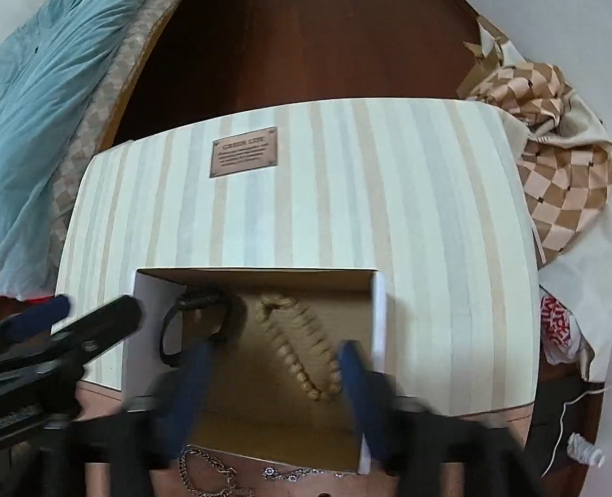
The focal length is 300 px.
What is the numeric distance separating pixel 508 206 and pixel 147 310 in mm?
321

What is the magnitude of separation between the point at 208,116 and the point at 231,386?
3.176 ft

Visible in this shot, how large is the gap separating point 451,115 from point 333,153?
0.133 meters

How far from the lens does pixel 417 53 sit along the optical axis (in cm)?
84.4

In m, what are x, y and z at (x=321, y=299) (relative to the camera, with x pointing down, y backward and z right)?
(0.040, -0.232, 0.012)

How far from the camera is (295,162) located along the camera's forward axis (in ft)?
0.910

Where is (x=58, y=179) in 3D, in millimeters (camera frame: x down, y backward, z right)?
(-135, -385, -432)

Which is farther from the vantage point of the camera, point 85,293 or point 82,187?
point 82,187

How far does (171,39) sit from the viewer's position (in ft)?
3.998

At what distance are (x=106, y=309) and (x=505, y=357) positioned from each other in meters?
0.271

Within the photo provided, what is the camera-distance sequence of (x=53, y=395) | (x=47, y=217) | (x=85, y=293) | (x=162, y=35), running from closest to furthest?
(x=53, y=395) < (x=85, y=293) < (x=47, y=217) < (x=162, y=35)

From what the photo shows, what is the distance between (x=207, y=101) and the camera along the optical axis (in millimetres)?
971

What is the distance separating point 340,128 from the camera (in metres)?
0.277

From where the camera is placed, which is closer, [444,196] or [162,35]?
[444,196]

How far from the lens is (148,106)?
1057 millimetres

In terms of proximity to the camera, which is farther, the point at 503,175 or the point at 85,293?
the point at 85,293

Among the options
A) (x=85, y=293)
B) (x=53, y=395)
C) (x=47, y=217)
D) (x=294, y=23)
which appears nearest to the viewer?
(x=53, y=395)

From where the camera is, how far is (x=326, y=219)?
0.255 metres

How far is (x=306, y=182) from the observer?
0.269 meters

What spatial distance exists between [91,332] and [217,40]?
1.455 meters

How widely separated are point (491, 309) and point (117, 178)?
44.6 cm

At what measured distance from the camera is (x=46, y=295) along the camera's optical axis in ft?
1.175

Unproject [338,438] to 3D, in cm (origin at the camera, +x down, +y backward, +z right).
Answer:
(14.1, -19.1, 2.8)
